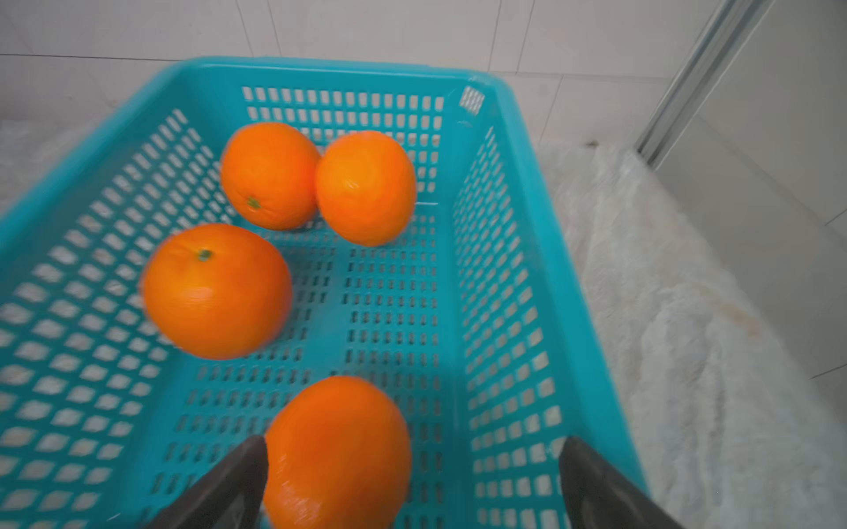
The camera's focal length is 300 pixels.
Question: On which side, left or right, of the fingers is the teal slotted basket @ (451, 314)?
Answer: right

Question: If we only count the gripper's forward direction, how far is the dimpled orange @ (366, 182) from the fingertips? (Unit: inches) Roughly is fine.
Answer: Something like 6 in.

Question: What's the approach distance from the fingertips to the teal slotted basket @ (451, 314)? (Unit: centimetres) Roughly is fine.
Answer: Approx. 13 cm.

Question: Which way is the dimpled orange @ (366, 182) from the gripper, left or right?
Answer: I'm going with left.

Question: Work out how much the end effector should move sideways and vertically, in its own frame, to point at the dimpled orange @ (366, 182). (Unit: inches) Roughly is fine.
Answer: You'd move 1 in left and 2 in up.

